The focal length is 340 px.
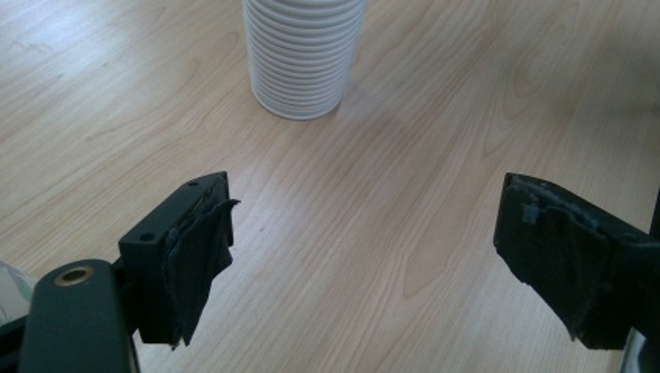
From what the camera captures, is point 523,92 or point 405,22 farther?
point 405,22

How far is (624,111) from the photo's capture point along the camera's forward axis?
0.294 m

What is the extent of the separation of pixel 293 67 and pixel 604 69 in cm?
30.7

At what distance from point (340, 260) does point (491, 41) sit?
256 mm

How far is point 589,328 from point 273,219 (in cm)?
16.9

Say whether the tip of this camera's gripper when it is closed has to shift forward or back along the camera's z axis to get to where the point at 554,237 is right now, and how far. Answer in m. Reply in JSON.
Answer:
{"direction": "back", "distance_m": 0.042}

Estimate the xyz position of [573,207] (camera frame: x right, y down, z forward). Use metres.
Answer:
(0.051, 0.004, 0.070)

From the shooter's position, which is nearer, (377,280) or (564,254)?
(564,254)

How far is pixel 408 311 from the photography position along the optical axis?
19.6 cm

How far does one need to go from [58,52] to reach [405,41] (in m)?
0.275

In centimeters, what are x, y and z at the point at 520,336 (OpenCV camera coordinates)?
(11.3, 8.9, 19.7)

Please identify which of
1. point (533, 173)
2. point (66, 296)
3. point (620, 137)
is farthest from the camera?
point (620, 137)

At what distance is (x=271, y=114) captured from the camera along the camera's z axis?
246 mm

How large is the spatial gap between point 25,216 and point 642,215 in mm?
410

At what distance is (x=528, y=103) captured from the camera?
284 mm

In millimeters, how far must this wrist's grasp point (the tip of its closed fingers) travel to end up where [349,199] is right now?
111

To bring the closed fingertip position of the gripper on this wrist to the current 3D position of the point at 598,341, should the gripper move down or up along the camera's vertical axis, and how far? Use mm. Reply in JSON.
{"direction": "down", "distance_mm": 24}

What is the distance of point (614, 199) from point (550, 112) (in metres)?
0.083

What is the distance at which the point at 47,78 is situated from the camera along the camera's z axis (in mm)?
237

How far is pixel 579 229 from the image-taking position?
0.066 meters

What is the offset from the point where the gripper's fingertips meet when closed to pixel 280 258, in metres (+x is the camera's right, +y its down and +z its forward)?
(-0.039, 0.037, 0.088)

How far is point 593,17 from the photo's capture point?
351 millimetres

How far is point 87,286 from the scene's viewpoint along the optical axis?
61 mm

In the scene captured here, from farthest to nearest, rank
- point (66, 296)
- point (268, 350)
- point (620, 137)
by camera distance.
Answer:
point (620, 137)
point (268, 350)
point (66, 296)

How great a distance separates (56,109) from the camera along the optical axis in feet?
0.743

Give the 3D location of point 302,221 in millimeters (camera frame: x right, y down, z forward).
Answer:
(-16, 22, 213)
